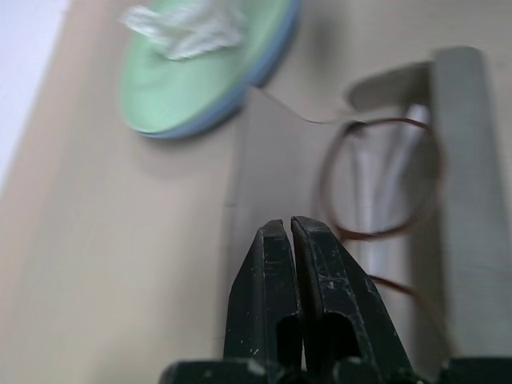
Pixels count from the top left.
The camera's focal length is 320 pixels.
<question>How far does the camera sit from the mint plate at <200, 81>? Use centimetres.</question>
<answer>about 23.1 cm</answer>
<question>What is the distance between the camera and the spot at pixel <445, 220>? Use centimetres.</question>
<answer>about 9.6 cm</answer>
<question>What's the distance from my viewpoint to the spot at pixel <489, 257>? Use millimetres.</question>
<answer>about 87 mm</answer>
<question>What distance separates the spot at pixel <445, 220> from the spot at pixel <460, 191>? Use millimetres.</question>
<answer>about 10 mm</answer>
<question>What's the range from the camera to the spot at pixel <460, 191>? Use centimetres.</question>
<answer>about 9.6 cm</answer>
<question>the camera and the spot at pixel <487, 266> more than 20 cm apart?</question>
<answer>no</answer>
